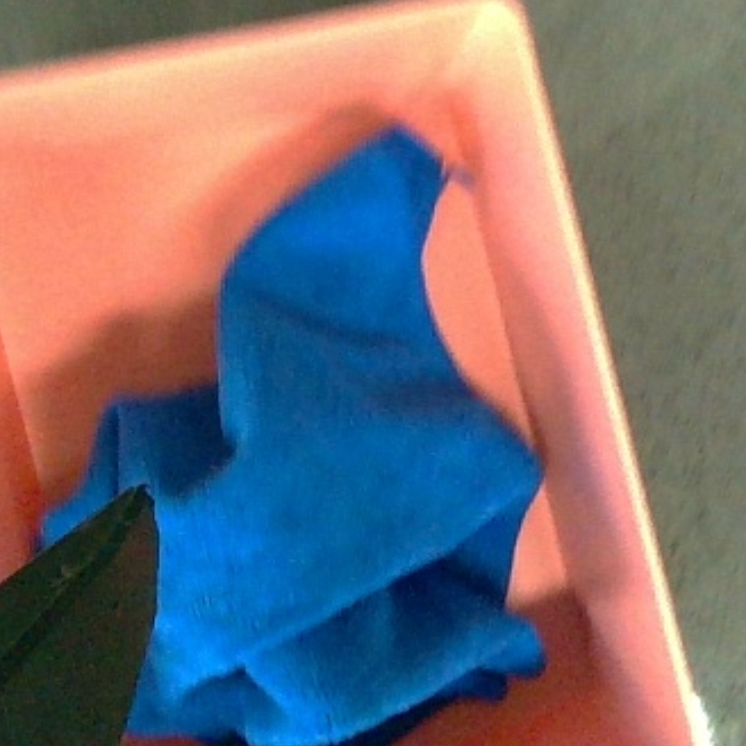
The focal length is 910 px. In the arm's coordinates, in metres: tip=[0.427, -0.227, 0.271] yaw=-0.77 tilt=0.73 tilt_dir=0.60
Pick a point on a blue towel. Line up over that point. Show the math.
Blue towel: at (328, 512)
Spot straight below the gripper: (355, 497)
Error right in the image ≈ -0.009 m
Error up in the image ≈ -0.005 m
Image right, in the arm's axes = (cos(yaw), sin(yaw)) = (cos(-0.77), sin(-0.77)) = (0.718, -0.696)
Image up, in the arm's axes = (-sin(yaw), cos(yaw)) = (0.696, 0.718)
Move = error right × image right + error up × image up = -0.009 × (0.718, -0.696) + (-0.005) × (0.696, 0.718) = (-0.010, 0.003) m
Goal = tip + move = (0.427, -0.227) + (-0.010, 0.003) = (0.417, -0.224) m
Length of the move = √((-0.010)² + 0.003²) = 0.010 m
Lined up before the move (within 0.02 m)? 0.010 < 0.02, so yes
